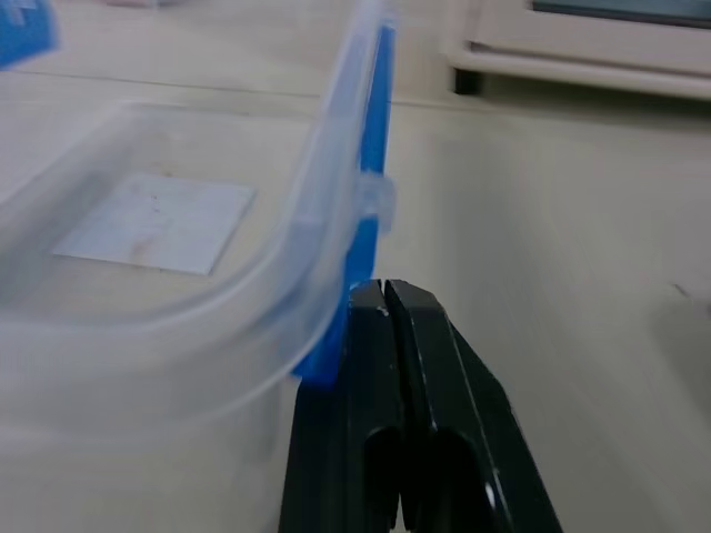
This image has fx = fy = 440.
Kindly provide the distance between the spot at <462, 124> and the spot at <484, 174>. Answer in millimeters. Return JSON.
Answer: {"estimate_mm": 52}
What's the camera depth reading for the spot at <647, 311>, in millimeters? Return JSON.
Answer: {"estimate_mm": 141}
Could you figure out which of the spot at <678, 380> and the spot at <116, 201> is farther away? Return JSON.
Answer: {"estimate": "spot at <116, 201>"}
